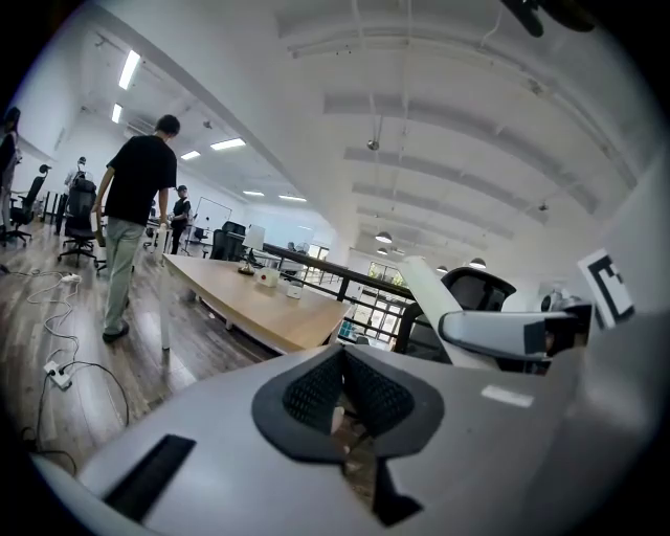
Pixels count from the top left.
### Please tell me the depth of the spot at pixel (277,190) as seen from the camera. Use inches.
Roughly 217.9 inches from the viewpoint.

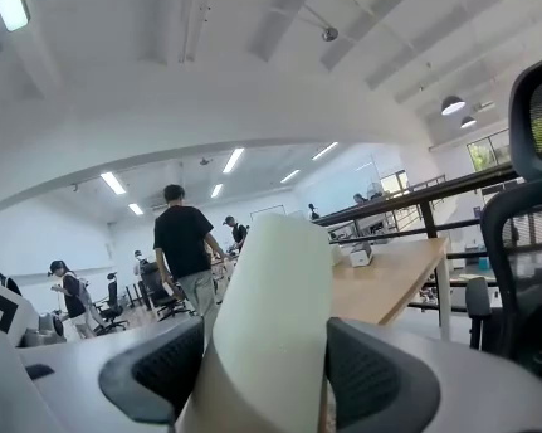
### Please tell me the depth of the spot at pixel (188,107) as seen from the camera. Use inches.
Roughly 76.1 inches from the viewpoint.

